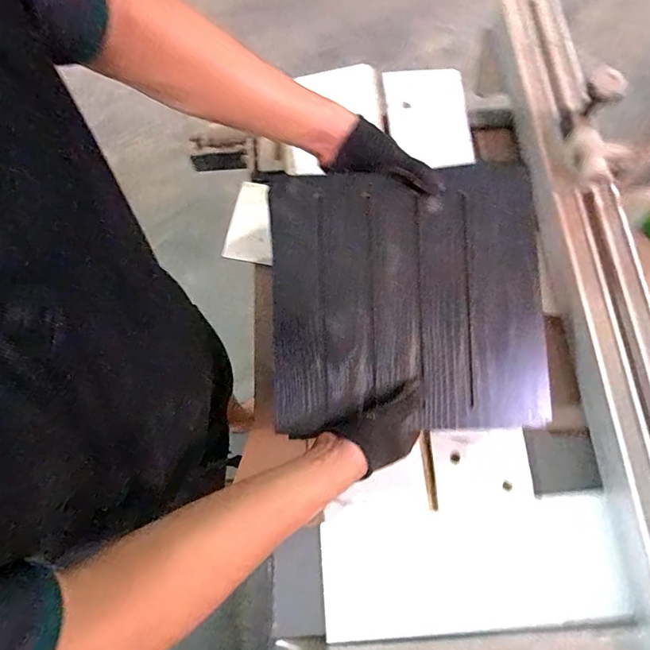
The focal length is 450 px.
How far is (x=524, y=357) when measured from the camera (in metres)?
0.54

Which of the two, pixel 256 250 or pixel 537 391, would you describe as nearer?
pixel 537 391

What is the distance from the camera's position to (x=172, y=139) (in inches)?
75.80

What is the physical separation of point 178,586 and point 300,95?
0.49m

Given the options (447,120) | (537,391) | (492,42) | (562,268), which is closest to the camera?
(537,391)

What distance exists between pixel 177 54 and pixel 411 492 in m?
0.58

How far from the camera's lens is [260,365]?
68.3cm

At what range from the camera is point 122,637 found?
0.31 metres

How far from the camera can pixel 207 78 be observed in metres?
0.45

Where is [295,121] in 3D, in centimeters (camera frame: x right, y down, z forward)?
(-3.4, -23.3, 51.2)

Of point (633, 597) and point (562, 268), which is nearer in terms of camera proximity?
point (633, 597)

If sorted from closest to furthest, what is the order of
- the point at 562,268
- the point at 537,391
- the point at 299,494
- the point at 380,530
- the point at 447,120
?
the point at 299,494 < the point at 537,391 < the point at 380,530 < the point at 562,268 < the point at 447,120

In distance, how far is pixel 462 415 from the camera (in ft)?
1.77

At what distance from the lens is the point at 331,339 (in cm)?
54.6

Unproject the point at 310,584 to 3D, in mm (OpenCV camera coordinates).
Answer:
(-19, 344, 593)

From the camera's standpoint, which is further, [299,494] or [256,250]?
[256,250]

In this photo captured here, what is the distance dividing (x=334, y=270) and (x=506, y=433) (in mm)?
321

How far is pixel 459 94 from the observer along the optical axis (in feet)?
2.48

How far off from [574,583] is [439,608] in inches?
6.88

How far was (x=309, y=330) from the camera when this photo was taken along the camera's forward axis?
0.55m

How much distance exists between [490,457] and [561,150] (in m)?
0.46

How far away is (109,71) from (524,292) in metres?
0.51

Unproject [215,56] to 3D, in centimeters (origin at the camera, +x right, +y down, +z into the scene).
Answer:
(-11.1, -27.1, 45.3)
